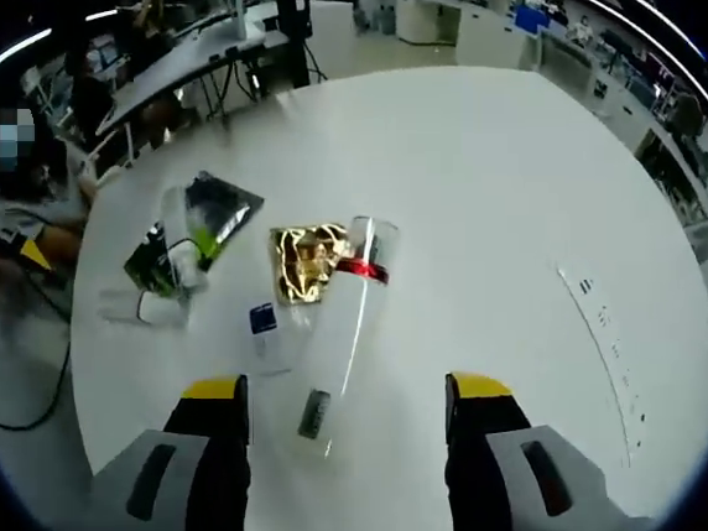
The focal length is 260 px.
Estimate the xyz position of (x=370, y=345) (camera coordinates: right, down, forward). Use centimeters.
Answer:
(1.2, 5.9, 18.7)

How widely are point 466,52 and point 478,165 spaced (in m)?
2.612

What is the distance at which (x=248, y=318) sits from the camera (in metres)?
0.199

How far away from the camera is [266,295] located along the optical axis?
0.681 ft

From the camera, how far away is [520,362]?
0.565 ft

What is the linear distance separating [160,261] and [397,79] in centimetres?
47.1

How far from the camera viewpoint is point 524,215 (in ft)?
0.779

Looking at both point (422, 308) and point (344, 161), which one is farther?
point (344, 161)

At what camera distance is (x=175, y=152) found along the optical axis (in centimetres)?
32.1

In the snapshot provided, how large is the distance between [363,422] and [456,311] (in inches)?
4.35

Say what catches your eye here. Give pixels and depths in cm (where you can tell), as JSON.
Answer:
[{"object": "power strip", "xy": [609, 344]}, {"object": "small sachet", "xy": [261, 322], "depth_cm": 19.5}, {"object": "gold packet", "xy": [306, 265], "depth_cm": 20.7}]

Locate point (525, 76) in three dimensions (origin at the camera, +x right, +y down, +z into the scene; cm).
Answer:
(48.0, -51.9, 46.2)

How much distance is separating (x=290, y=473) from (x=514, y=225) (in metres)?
0.298

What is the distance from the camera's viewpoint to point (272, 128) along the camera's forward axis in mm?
321

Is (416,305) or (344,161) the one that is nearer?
(416,305)

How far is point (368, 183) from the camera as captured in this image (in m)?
0.260

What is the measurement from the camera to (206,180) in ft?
0.897

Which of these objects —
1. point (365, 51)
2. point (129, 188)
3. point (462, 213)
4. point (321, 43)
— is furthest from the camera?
point (365, 51)
